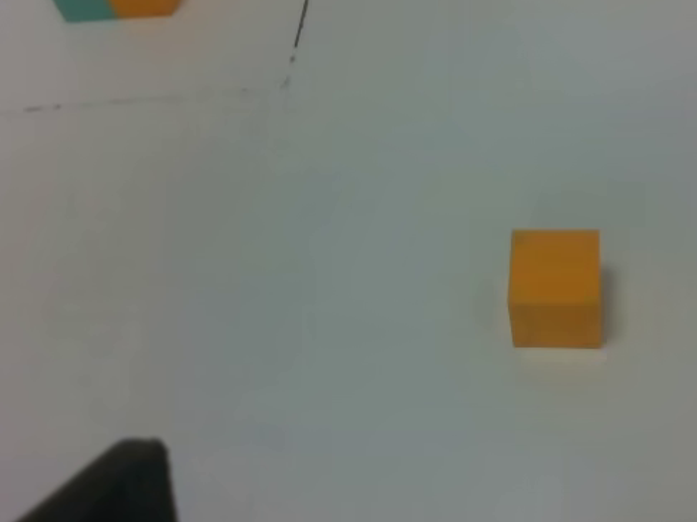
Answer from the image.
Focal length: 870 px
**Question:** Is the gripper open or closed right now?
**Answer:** Can't tell from this view

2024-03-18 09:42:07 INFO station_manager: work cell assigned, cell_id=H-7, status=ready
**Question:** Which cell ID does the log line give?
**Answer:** H-7

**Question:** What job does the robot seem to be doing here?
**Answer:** It may be picking up or moving coloured blocks on a pale surface, but the photo alone doesn't make the task certain.

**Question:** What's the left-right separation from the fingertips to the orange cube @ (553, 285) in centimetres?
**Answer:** 6.0 right

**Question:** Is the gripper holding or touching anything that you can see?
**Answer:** No, nothing is visibly held or touched by the dark part showing at the bottom left.

